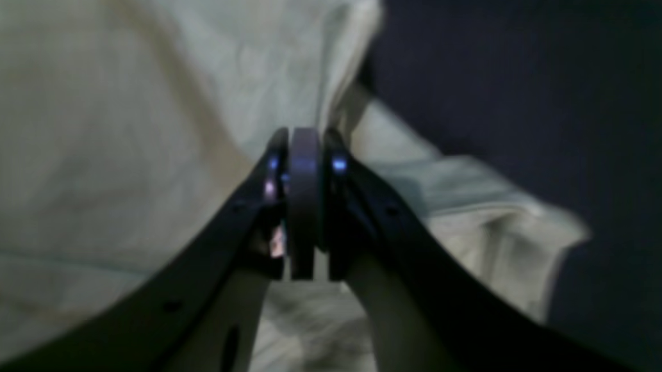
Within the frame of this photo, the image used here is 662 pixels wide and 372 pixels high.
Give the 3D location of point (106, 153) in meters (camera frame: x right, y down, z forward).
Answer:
(-0.131, -0.019, 0.198)

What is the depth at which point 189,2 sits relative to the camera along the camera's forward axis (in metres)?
0.181

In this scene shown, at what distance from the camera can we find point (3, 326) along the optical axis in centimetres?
22.4

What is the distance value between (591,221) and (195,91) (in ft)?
0.724

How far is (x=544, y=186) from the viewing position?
18.7cm

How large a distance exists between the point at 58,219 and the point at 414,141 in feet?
0.711

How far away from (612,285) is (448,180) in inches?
4.25

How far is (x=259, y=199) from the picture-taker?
3.32 inches

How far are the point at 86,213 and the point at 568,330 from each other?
28.6 centimetres

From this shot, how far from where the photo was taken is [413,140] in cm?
18.5

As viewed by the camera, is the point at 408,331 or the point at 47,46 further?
the point at 47,46

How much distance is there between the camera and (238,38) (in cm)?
17.3

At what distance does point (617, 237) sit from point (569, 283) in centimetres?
3.4

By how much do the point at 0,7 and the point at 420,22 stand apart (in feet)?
0.775

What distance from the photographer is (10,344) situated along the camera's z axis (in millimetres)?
226

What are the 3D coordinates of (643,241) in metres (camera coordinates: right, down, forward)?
(0.162, 0.029, 0.190)

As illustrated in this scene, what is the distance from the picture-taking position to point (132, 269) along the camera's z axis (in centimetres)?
20.7

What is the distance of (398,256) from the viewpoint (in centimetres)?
6.8

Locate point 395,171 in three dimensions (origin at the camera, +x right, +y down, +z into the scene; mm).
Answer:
(32, -7, 179)

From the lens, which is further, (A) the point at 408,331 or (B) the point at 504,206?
(B) the point at 504,206

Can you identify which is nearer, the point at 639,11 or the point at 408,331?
the point at 408,331
